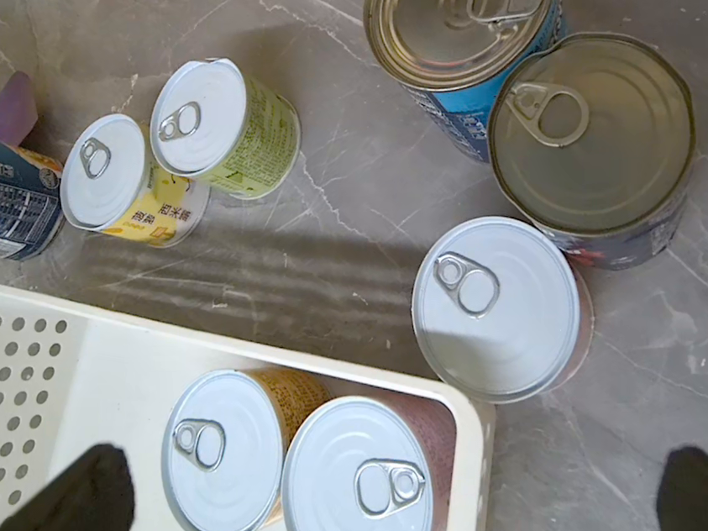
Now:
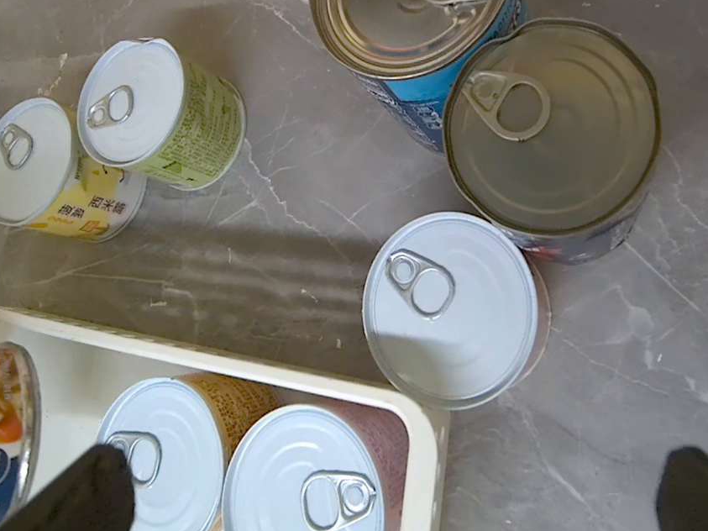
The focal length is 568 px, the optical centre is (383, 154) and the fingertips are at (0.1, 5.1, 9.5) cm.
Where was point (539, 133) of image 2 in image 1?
[578, 140]
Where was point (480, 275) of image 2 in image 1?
[524, 276]
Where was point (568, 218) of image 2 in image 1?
[607, 218]
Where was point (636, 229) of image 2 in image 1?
[678, 236]
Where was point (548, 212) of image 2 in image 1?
[587, 213]
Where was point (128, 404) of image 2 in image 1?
[195, 394]
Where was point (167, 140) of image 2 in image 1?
[230, 152]
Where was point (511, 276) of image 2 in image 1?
[554, 278]
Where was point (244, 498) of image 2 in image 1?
[302, 483]
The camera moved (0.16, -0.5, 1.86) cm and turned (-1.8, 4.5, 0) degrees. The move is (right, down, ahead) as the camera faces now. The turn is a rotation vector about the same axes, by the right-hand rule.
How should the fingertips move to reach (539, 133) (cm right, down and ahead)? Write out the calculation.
Match in image 1: (578, 140)
Lens distortion: small, but non-square pixels can throw off triangulation
Estimated depth ≈ 20.2 cm
Right of the camera = (x - centre x) * depth / focal length = (539 - 383) * 20.2 / 568 = 5.5 cm
Down from the camera = (y - centre y) * depth / focal length = (133 - 154) * 20.2 / 568 = -0.7 cm
Offset = (right, down, depth) - fingertips = (5.5, -0.7, 20.2) - (0.1, 5.1, 9.5) = (5.4, -5.8, 10.7) cm
If I closed now, would that point be between the fingertips? no
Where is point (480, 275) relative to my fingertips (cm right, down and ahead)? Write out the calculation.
Match in image 1: (524, 276)
Lens distortion: small
With the camera's turn undone = (524, 276) rotated by (1.8, -4.5, 0) degrees = (477, 256)
Disparity in y = 256 - 275 = -19 px
Pixels from centre = 256 - 154 = 102 px
Depth = (focal length * move down - pixels from centre * move ahead) / disparity = (568 * (-0.5) - 102 * 1.86) / (-19) = (-284 - 189.72) / (-19) = -473.72 / (-19) = 24.9 cm
Right of the camera ≈ 4.2 cm
Down from the camera ≈ 4.9 cm
Offset = (right, down, depth) - fingertips = (4.2, 4.9, 24.9) - (0.1, 5.1, 9.5) = (4.1, -0.2, 15.4) cm
If I closed now, would that point be between the fingertips? no
